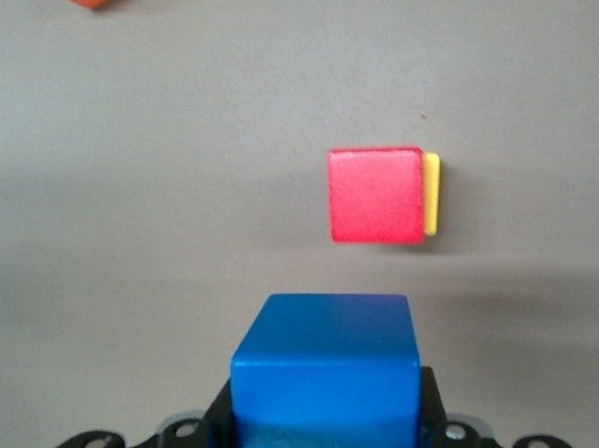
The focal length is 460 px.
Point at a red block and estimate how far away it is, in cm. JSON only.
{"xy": [373, 183], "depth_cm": 23.9}
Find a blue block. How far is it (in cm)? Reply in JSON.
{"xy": [325, 364], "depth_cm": 12.4}
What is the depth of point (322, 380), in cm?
12.5
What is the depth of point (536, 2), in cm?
30.3
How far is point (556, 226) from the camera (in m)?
0.32
